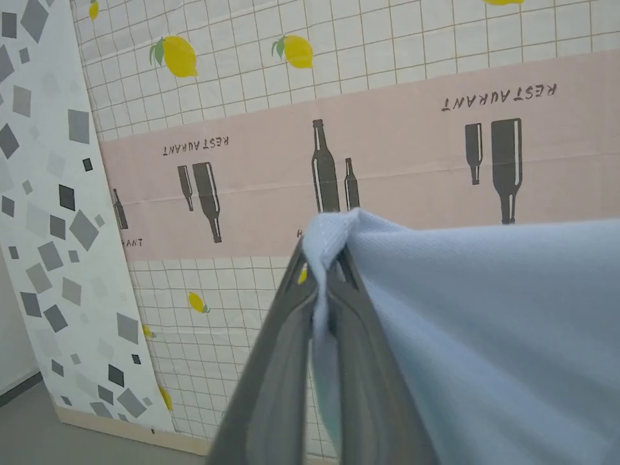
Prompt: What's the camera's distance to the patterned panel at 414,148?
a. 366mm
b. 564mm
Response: b

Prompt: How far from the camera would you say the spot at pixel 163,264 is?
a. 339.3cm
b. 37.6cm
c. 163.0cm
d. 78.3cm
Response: d

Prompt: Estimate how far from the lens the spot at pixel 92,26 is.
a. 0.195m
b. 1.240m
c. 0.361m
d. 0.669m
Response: d

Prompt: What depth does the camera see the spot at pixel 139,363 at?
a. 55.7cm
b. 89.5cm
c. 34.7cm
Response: b

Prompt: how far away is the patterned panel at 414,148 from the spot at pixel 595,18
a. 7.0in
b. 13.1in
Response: b

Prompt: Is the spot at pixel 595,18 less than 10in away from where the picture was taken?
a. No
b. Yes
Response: a

